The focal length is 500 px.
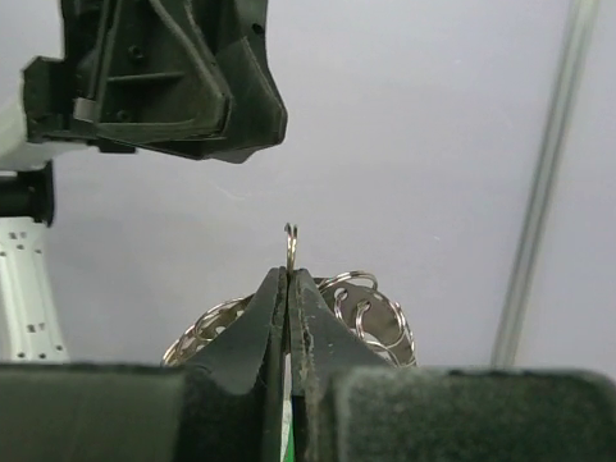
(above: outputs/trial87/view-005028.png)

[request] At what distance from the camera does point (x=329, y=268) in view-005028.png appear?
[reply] 860 mm
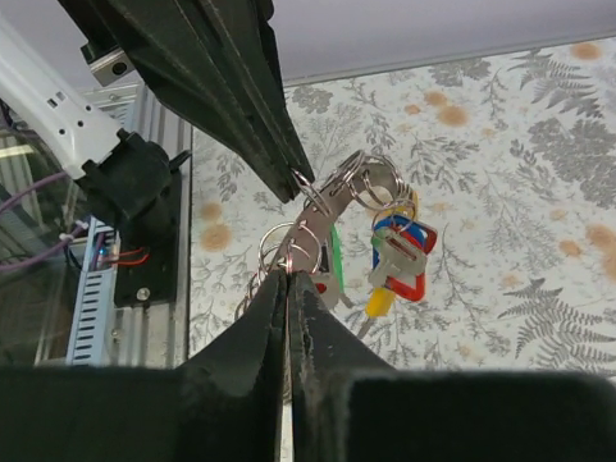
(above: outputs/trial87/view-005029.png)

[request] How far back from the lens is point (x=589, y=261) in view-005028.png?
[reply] 837 mm
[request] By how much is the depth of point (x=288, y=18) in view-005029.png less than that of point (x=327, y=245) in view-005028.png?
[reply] 118 mm
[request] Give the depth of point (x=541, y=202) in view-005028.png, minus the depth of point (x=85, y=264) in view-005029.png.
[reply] 330 mm
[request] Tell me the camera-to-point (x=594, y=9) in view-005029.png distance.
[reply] 777 mm
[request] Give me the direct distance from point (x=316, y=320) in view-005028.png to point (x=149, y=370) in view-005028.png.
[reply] 69 mm
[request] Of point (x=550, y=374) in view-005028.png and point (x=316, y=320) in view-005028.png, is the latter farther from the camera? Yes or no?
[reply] Yes
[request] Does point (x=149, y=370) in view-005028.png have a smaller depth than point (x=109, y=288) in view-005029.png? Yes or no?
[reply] Yes
